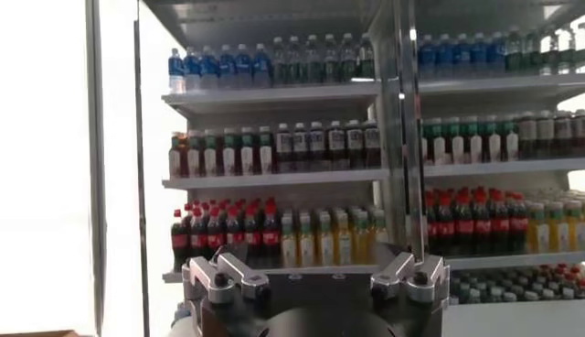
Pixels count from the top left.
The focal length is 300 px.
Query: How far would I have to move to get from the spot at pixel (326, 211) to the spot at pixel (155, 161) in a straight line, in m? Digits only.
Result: 0.94
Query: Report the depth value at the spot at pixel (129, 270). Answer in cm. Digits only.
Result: 181
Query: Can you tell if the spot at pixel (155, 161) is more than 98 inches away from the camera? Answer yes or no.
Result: No.
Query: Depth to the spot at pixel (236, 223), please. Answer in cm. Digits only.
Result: 117
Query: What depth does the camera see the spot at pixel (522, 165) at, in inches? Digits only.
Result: 46
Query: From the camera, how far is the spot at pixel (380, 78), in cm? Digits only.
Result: 124
